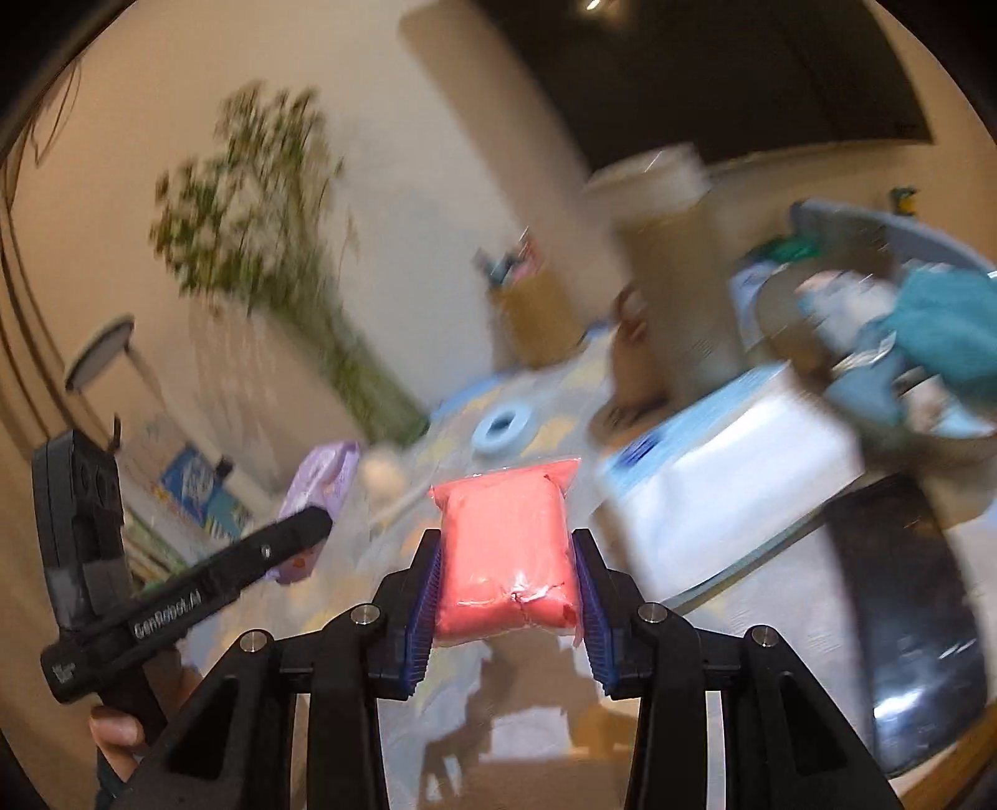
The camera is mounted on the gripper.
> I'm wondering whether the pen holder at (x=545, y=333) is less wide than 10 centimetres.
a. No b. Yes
b.
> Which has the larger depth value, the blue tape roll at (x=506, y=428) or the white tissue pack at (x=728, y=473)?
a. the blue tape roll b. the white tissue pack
a.
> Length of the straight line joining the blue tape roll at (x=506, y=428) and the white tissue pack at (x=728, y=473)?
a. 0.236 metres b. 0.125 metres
a.
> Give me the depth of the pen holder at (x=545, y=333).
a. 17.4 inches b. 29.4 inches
a.
